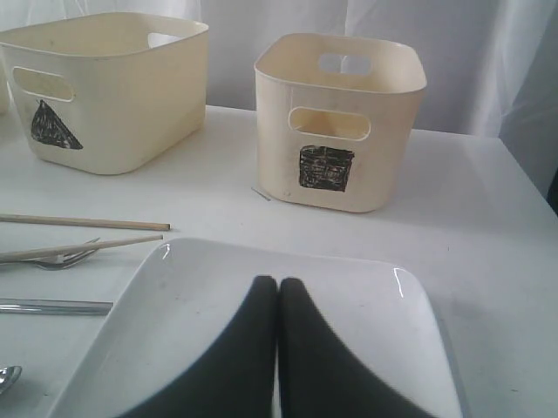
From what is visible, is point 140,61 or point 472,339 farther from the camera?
point 140,61

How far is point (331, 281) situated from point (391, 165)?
0.15m

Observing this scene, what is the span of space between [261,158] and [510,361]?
0.30 m

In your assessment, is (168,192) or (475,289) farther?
(168,192)

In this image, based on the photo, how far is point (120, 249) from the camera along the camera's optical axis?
410mm

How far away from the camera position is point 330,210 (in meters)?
0.49

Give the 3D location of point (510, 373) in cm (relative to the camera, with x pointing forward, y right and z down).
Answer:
(31.5, 16.9, 13.3)

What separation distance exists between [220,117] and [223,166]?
0.18 m

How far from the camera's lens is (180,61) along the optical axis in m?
0.56

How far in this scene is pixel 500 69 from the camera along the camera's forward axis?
75.2 cm

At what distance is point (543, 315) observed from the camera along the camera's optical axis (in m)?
0.37

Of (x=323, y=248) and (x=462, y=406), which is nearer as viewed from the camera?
(x=462, y=406)

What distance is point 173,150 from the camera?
0.61 metres

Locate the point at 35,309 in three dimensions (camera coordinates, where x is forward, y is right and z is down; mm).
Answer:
(340, -190, 94)

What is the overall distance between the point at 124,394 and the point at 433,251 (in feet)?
1.01

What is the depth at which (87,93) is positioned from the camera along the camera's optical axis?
456 mm

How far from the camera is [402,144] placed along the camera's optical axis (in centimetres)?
44.4

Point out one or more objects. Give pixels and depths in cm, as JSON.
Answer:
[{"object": "white plate", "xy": [366, 305], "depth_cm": 36.3}]
